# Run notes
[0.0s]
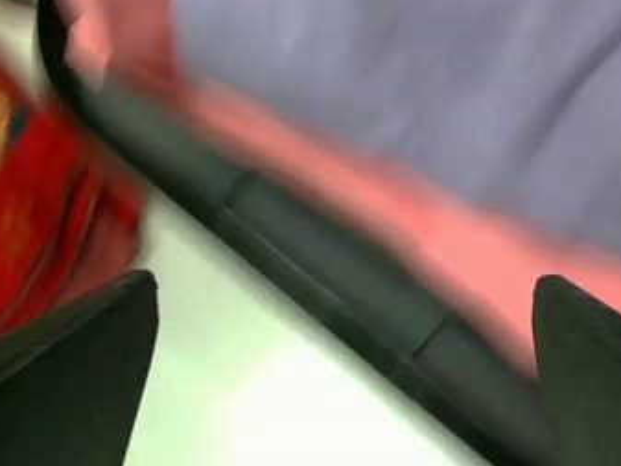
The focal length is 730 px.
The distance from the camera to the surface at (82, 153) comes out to 0.458m.
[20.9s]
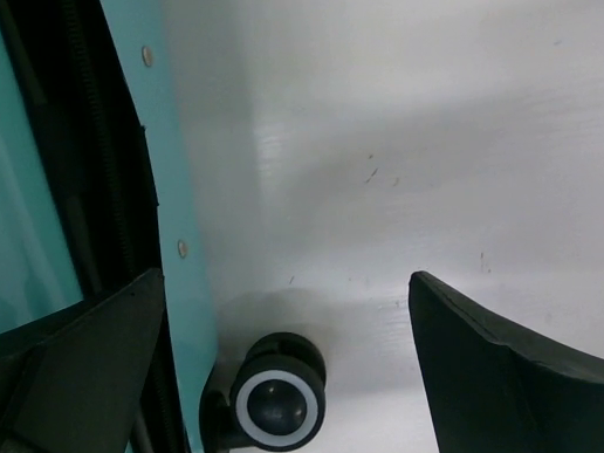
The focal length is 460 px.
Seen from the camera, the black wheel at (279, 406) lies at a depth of 0.255m.
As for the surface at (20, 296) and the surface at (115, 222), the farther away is the surface at (115, 222).
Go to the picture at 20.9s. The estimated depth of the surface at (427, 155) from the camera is 0.264m.
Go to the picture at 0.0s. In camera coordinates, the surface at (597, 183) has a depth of 0.262m.
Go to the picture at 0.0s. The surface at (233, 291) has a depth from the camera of 0.441m.
